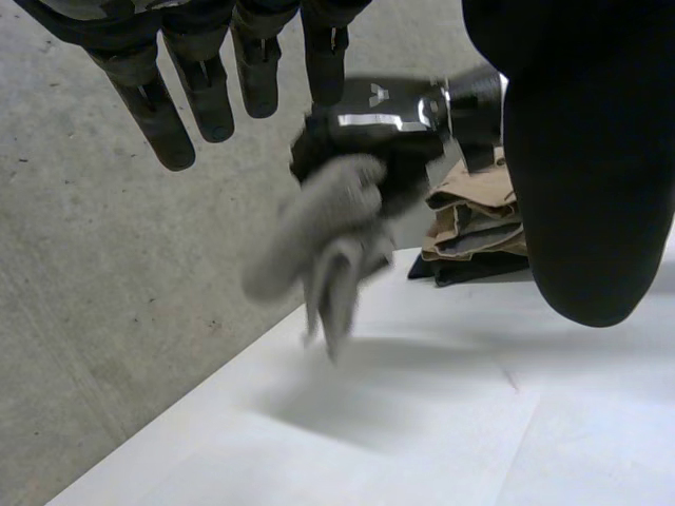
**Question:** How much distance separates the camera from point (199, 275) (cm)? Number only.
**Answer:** 73.6

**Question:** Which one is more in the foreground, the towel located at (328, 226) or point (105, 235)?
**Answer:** towel located at (328, 226)

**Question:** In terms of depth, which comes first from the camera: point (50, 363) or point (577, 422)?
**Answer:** point (577, 422)

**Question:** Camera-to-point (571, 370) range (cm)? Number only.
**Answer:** 39.5

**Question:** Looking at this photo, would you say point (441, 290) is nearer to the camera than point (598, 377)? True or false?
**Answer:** False

